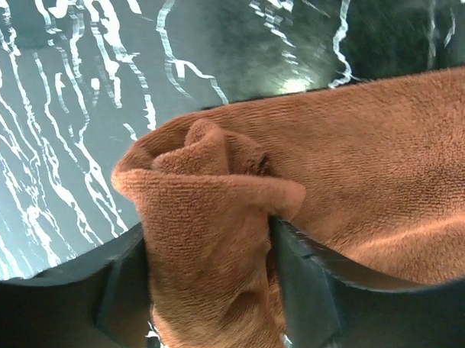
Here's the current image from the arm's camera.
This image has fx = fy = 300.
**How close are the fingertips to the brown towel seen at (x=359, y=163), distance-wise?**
approx 0.071 m

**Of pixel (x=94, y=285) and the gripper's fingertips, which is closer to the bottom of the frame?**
pixel (x=94, y=285)

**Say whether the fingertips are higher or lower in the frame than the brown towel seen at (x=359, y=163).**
lower

